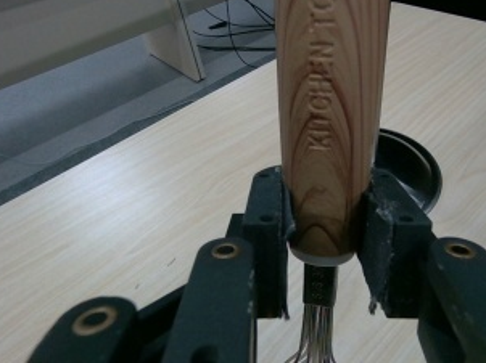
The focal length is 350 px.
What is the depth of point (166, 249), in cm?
31.7
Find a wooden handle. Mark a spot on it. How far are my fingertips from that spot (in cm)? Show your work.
Where the fingertips would meet: at (322, 193), depth: about 11.4 cm
Wooden handle: at (333, 113), depth: about 8.3 cm
Forward = object depth - fingertip depth = 8.3 - 11.4 = -3.1 cm
Right of the fingertips: about 0.0 cm
Down from the fingertips: about -2.1 cm
Total distance = sqrt(forward^2 + right^2 + down^2) = sqrt((-3.1)^2 + 0.0^2 + (-2.1)^2) = 3.7 cm
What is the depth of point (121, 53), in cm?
202.8
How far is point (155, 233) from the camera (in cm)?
33.1
